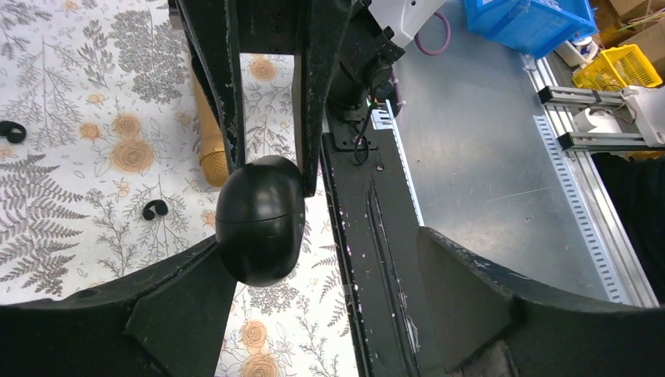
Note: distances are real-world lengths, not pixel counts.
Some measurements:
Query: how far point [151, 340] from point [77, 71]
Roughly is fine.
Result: Approx. 48 cm
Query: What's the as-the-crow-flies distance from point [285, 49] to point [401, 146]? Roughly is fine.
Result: Approx. 39 cm
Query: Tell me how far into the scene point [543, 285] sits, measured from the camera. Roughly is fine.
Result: Approx. 8 cm
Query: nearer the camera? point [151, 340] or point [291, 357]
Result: Point [151, 340]
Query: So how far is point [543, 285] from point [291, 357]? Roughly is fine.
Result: Approx. 35 cm
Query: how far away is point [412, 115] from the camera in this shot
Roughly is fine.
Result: Approx. 57 cm
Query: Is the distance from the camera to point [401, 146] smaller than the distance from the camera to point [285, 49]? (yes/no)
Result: No
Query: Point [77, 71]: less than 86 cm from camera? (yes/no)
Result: Yes
